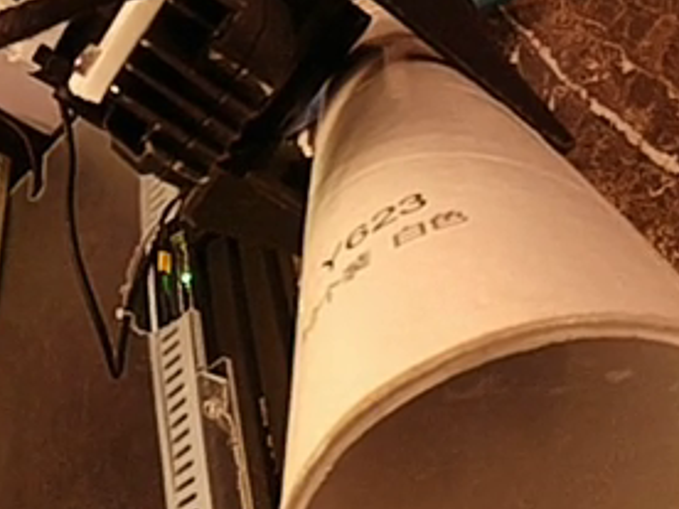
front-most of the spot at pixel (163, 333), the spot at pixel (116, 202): the spot at pixel (163, 333)
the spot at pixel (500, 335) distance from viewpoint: 3.3 in
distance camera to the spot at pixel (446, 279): 3.9 in
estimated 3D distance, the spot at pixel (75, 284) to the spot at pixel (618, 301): 24.8 in
